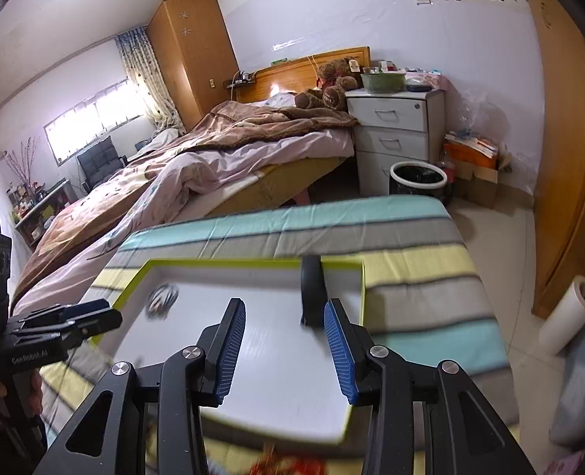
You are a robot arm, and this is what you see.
Is the point at column 440, row 291 located more distant from the camera compared to the point at column 293, row 425?
yes
The point at column 369, row 57 is how far from the camera? No need to be exact. Spell it out.
one thousand one hundred seventeen millimetres
Can you tell how far the point at column 201, row 387 is from the camera? No need to be exact. Spell it out.
sixty-three millimetres
Could you work out the distance between the point at column 490, row 187 and the point at column 440, row 291? No need to be exact. Spell it out.
one thousand one hundred seventy-two millimetres
Please identify which of the point at column 309, row 297 and the point at column 102, row 232 is nearest the camera.
the point at column 309, row 297
I'm checking: the point at column 490, row 187 further than 1900 millimetres from the camera?
no
Please determine how far apart the point at column 293, row 425 and the point at column 102, row 232 are. No need to be exact. Spell it out.
eight hundred seventy-nine millimetres
